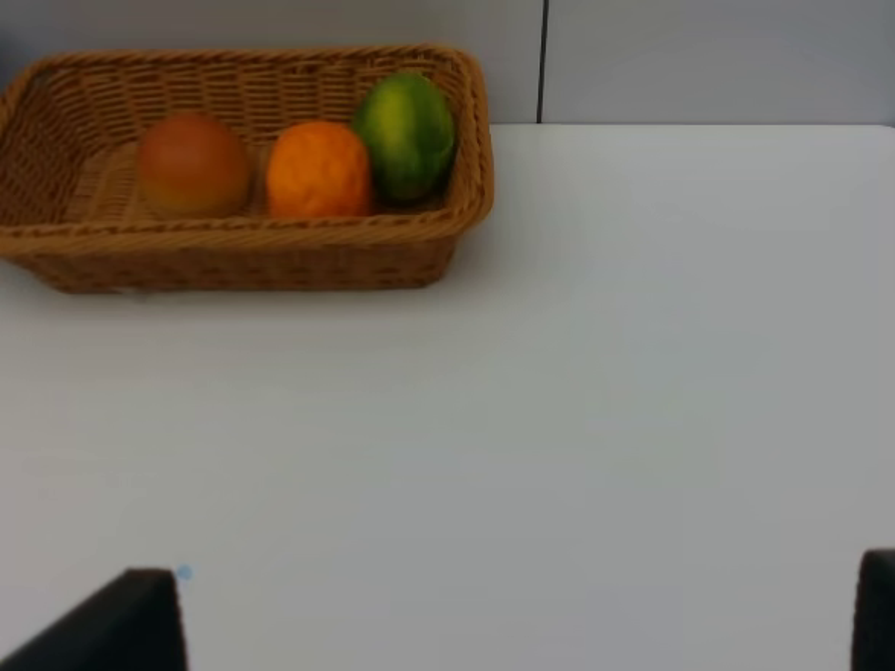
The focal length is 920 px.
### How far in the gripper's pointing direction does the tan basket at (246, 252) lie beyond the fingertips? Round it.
~38 cm.

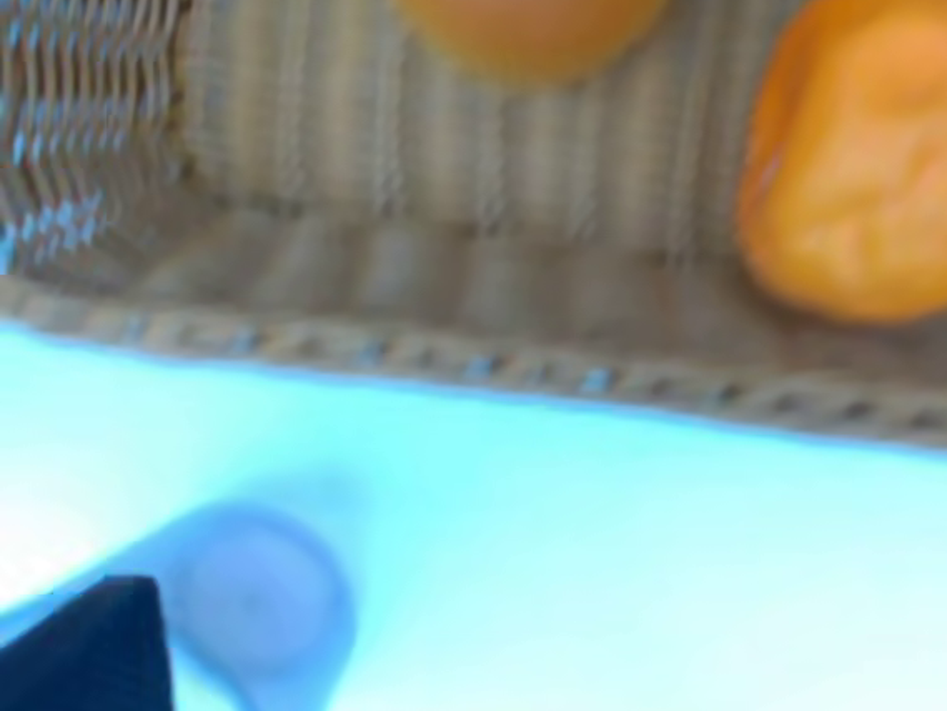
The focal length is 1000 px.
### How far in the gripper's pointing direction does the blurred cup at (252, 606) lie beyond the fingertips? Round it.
~13 cm.

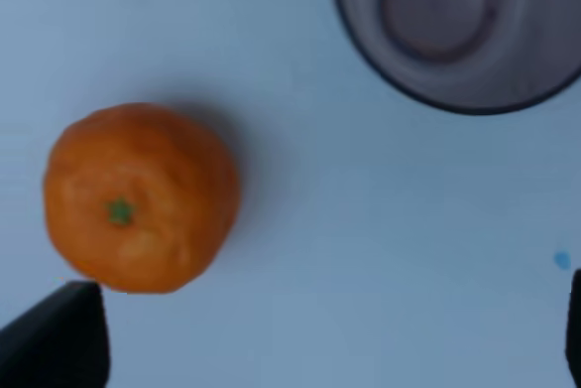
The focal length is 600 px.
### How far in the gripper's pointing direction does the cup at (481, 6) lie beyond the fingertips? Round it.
~14 cm.

